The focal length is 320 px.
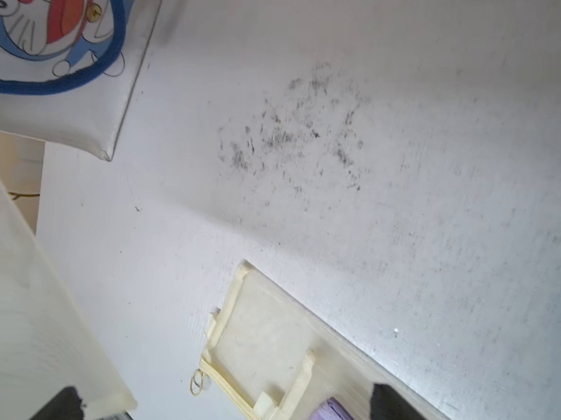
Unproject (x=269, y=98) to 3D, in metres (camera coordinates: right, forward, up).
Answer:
(-0.013, 0.292, 0.093)

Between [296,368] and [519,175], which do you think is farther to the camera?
[296,368]

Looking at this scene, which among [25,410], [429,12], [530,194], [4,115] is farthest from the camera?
[4,115]

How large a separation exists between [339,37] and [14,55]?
0.314 m

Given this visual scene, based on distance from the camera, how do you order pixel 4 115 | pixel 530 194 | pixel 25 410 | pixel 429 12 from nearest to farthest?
pixel 25 410 < pixel 530 194 < pixel 429 12 < pixel 4 115

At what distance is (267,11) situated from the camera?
0.972 feet

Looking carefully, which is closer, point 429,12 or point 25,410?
point 25,410

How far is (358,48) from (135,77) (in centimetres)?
29.4

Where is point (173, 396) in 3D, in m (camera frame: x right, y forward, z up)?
(-0.125, 0.349, -0.204)

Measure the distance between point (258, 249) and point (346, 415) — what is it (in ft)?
0.451

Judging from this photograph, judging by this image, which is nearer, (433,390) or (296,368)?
(433,390)

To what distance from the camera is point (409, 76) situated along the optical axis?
23.8 cm

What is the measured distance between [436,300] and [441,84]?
12.7 centimetres

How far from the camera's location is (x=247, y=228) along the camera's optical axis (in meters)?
0.300

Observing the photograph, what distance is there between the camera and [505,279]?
20.9cm

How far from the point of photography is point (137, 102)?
1.310 feet

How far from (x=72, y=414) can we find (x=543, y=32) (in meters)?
0.275

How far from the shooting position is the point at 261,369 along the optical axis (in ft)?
0.942

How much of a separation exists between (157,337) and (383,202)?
295mm

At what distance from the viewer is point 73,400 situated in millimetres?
81

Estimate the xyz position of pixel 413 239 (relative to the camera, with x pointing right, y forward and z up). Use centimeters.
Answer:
(8.4, 23.3, -1.9)

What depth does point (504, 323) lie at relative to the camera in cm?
20.8

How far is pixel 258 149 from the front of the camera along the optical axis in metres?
0.296
